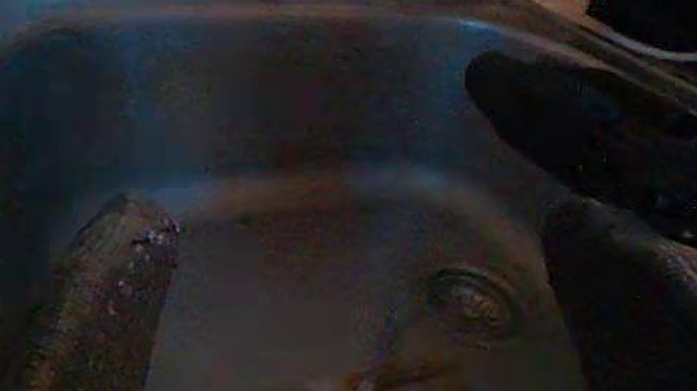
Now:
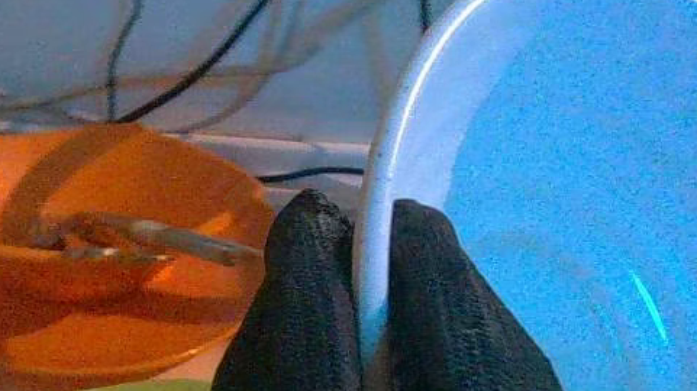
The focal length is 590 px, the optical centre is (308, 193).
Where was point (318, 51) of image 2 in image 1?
out of view
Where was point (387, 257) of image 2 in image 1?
moved
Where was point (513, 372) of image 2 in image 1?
on the gripper
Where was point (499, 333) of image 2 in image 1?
on the gripper
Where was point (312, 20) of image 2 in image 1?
out of view
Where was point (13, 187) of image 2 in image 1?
out of view
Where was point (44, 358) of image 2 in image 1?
out of view
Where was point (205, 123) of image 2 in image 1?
out of view
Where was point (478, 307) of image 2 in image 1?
on the gripper
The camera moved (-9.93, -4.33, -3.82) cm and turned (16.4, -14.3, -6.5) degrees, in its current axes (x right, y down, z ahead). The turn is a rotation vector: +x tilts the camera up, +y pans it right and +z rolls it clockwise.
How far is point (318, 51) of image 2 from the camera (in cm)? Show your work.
Match in image 1: out of view, so can't triangulate
Depth by eye ≈ 47.3 cm
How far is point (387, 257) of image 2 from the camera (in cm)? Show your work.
Match in image 1: it moved, so can't triangulate
Depth by eye ≈ 7.5 cm
